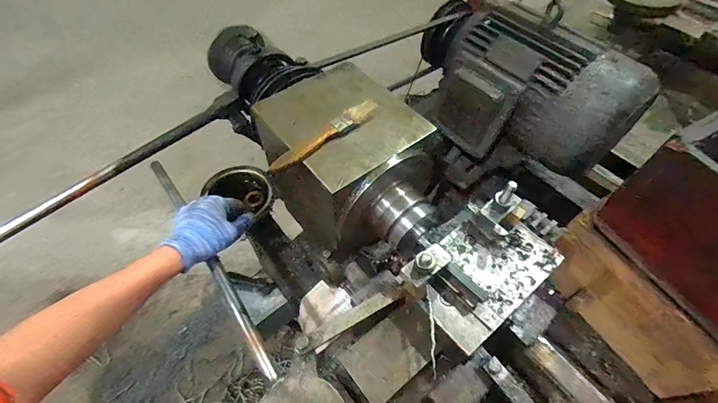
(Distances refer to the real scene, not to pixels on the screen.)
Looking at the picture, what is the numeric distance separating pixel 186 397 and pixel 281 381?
1.01 m

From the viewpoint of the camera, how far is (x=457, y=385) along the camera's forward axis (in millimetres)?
406

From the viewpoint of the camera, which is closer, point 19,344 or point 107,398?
point 19,344

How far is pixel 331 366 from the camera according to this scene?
1.366ft

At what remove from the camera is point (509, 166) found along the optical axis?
0.67 meters

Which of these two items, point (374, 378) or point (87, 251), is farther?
point (87, 251)

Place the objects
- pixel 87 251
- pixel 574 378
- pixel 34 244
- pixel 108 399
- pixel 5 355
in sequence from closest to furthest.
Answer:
pixel 5 355, pixel 574 378, pixel 34 244, pixel 87 251, pixel 108 399

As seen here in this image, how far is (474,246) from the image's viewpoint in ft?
1.47

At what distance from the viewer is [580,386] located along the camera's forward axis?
1.372 ft

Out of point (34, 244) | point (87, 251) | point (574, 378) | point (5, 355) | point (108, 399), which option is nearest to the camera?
point (5, 355)

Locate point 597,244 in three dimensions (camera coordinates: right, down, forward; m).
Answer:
(0.333, 0.060, 0.505)

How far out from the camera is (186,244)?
1.456 ft

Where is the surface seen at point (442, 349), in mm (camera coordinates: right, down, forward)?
(97, 172, 417)

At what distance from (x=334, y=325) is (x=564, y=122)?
43.0 centimetres

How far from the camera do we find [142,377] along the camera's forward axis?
1.20 metres

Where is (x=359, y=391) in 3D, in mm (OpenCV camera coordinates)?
(0, 213, 403)

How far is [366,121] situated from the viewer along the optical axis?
0.42 metres

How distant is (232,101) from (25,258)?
1.203 feet

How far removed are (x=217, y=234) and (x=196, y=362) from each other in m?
0.99

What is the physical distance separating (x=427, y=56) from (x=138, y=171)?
55.4 centimetres

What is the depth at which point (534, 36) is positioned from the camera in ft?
1.87

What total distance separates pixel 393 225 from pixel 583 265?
0.32 meters

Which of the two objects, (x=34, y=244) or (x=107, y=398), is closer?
(x=34, y=244)
